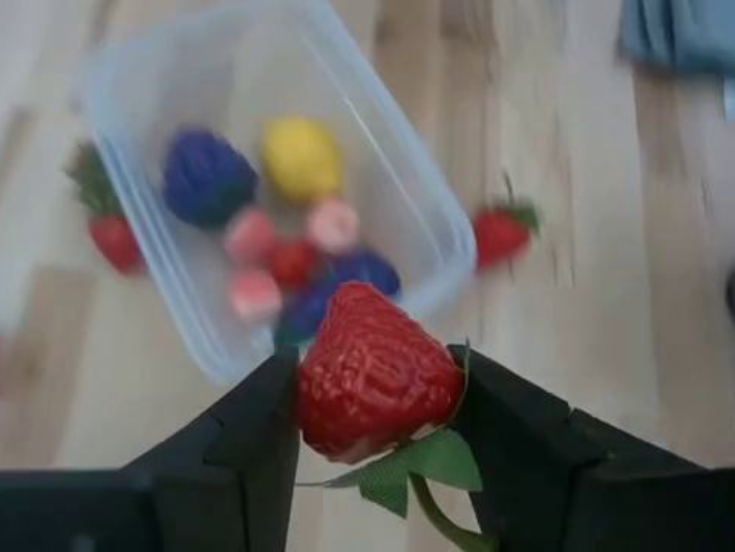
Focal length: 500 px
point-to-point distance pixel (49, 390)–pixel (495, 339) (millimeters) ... 244
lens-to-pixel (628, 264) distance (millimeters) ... 306
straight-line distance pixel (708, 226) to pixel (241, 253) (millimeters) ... 281
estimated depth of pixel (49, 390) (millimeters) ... 250
